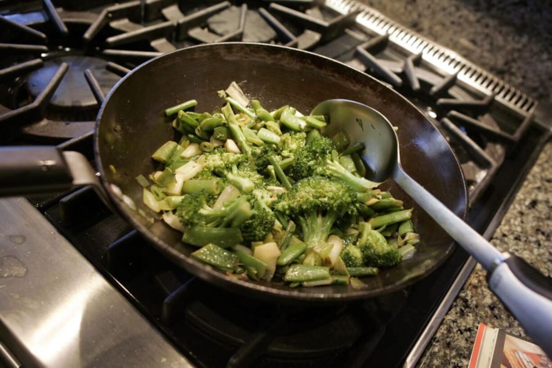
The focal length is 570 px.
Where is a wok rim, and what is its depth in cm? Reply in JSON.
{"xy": [248, 285], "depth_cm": 38.2}
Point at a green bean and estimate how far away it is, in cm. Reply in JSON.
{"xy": [212, 236], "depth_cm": 44.3}
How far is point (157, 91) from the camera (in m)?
0.514
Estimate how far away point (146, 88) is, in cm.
50.0
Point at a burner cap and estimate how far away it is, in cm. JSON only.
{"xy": [72, 82], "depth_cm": 58.2}
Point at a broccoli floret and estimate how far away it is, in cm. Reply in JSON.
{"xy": [317, 206], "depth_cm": 47.9}
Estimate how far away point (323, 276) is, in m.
0.438
